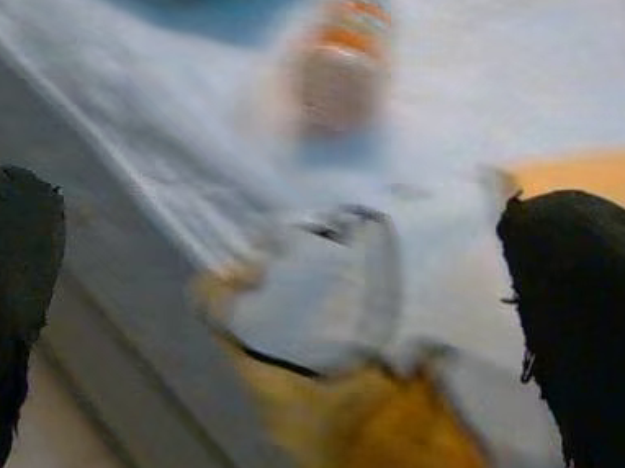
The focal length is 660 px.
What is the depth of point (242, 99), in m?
0.442
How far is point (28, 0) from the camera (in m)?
0.590
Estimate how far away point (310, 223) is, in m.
0.360
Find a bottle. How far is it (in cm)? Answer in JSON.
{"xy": [344, 66], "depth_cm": 36.3}
